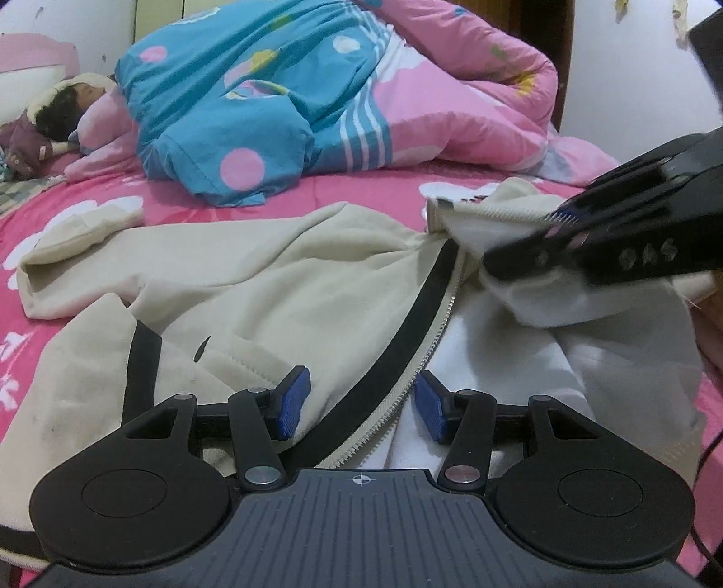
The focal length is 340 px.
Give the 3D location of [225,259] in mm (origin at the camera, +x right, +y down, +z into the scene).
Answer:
(-122, -35, 284)

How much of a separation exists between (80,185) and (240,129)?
41.7 centimetres

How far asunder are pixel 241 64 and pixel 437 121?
40.9cm

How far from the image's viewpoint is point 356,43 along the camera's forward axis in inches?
22.64

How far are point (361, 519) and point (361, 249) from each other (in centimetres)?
25.2

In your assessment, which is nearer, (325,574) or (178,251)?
(325,574)

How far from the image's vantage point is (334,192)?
465mm

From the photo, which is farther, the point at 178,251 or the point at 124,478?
the point at 178,251

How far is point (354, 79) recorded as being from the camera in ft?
1.76

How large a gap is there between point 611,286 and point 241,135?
1.522 ft

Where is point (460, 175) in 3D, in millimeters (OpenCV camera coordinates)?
(182, -231, 588)

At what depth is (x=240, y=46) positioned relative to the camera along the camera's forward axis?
20.79 inches

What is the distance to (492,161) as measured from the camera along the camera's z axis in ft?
1.98

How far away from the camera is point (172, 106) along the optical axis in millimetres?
499

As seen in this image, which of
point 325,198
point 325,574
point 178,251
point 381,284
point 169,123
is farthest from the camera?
point 169,123

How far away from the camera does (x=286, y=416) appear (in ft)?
0.35

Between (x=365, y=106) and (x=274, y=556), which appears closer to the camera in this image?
(x=274, y=556)

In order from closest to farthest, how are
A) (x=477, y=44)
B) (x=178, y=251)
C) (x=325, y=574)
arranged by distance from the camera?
(x=325, y=574), (x=178, y=251), (x=477, y=44)

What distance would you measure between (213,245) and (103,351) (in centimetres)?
20.1

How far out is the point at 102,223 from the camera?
0.31 meters

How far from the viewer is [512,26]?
6.270ft

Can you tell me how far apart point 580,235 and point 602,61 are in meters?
2.22

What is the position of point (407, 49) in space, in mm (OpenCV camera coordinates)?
(103, -575, 628)
